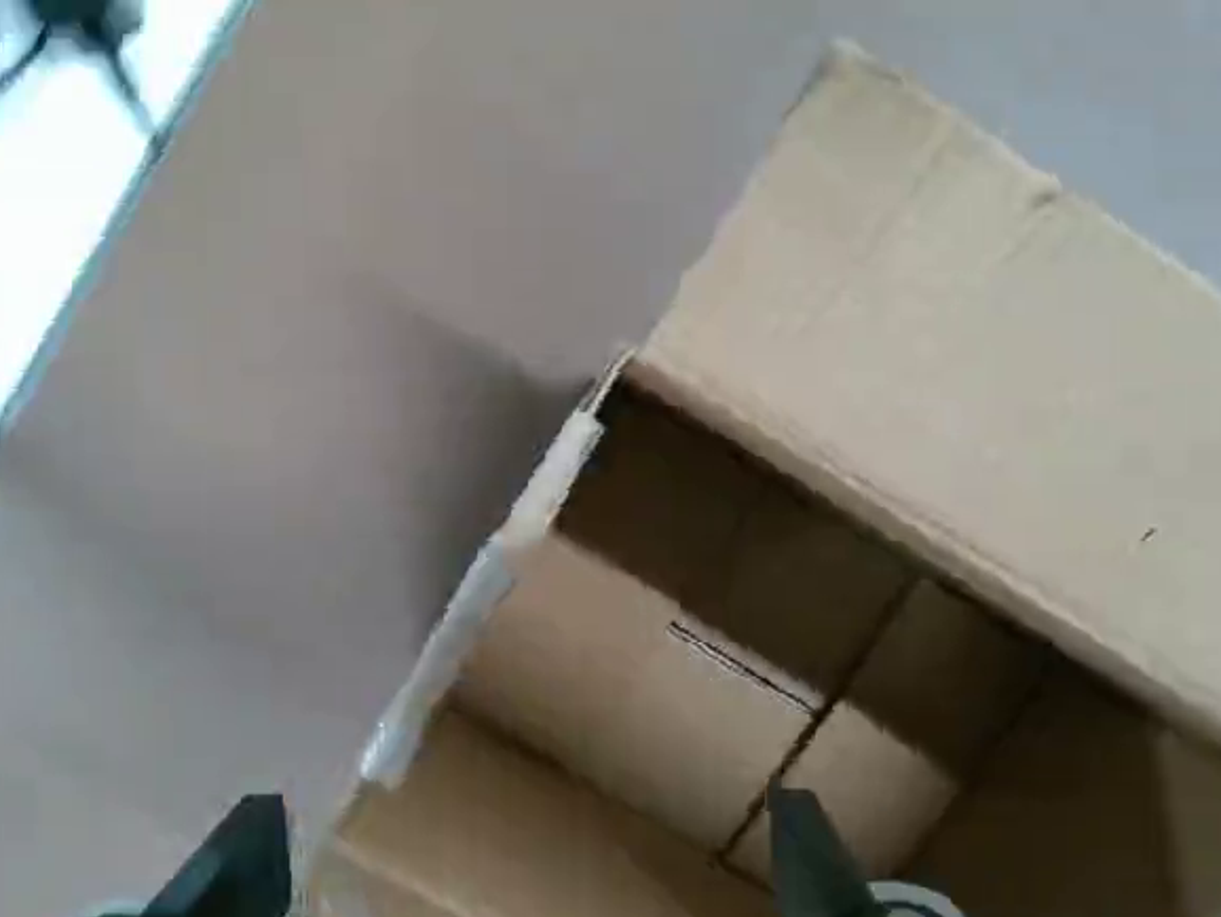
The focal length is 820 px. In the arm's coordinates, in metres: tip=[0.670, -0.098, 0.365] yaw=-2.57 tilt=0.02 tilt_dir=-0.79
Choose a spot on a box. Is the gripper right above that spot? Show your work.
Box: pixel (1004, 294)
Where the gripper would land: (572, 544)
Offset right in the picture ≈ 0.144 m
Offset up in the picture ≈ 0.113 m
Picture right, in the arm's axes = (cos(yaw), sin(yaw)) = (cos(-2.57), sin(-2.57)) = (-0.841, -0.541)
Picture up, in the arm's axes = (-sin(yaw), cos(yaw)) = (0.541, -0.841)
Move = offset right × picture right + offset up × picture up = 0.144 × (-0.841, -0.541) + 0.113 × (0.541, -0.841) = (-0.060, -0.173) m
Goal = tip + move = (0.670, -0.098) + (-0.060, -0.173) = (0.610, -0.271) m
Length of the move = √((-0.060)² + (-0.173)²) = 0.183 m
Lined up (within 0.02 m)? 0.183 ≥ 0.02, so no
